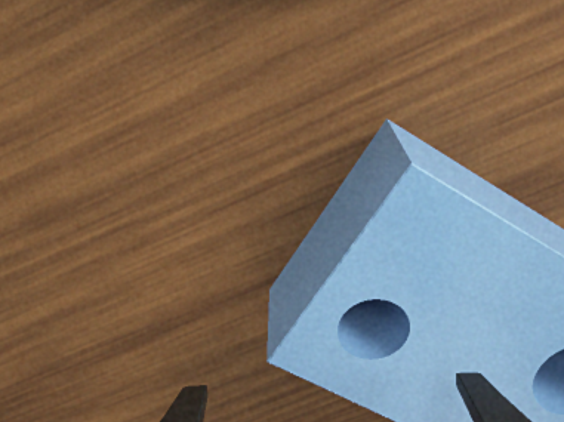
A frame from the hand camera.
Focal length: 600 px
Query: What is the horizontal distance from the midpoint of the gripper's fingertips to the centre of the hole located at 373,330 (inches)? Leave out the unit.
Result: 0.6
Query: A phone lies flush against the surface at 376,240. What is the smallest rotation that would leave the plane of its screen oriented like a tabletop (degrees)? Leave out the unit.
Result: 0
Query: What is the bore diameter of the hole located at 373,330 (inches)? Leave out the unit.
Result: 0.9
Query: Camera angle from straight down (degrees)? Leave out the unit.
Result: 24
